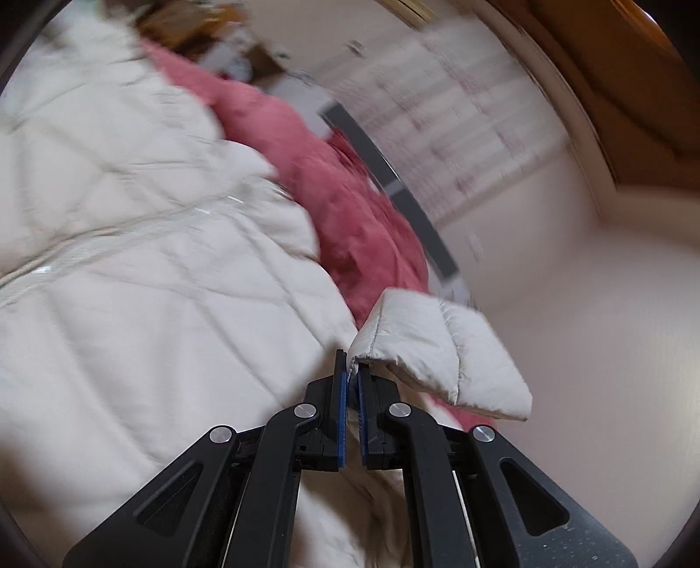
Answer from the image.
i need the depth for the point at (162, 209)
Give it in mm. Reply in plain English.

It's 142 millimetres away.

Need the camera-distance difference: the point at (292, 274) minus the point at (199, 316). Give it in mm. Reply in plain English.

Roughly 114 millimetres farther from the camera.

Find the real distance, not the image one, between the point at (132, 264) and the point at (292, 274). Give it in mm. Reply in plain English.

It's about 153 millimetres.

